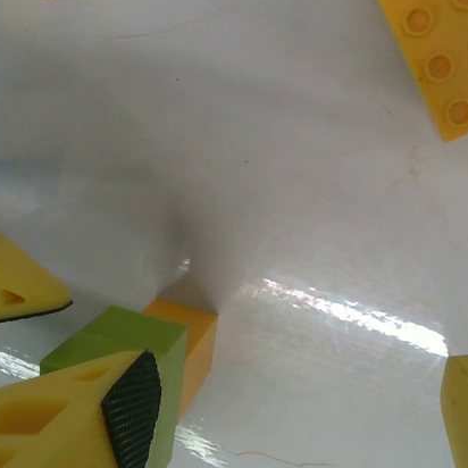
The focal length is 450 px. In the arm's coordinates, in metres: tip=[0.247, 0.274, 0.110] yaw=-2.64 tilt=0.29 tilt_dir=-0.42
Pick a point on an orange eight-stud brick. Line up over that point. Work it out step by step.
Orange eight-stud brick: pixel (452, 38)
Going straight down, the gripper lands at: (337, 240)
Error right in the image ≈ 0.036 m
Error up in the image ≈ 0.076 m
Image right, in the arm's axes = (cos(yaw), sin(yaw)) = (cos(-2.64), sin(-2.64)) = (-0.877, -0.481)
Image up, in the arm's axes = (-sin(yaw), cos(yaw)) = (0.481, -0.877)
Move = error right × image right + error up × image up = 0.036 × (-0.877, -0.481) + 0.076 × (0.481, -0.877) = (0.005, -0.084) m
Goal = tip + move = (0.247, 0.274) + (0.005, -0.084) = (0.252, 0.190) m
Distance to move = √(0.005² + (-0.084)²) = 0.084 m
Lined up before the move (within 0.02 m)? 0.084 ≥ 0.02, so no
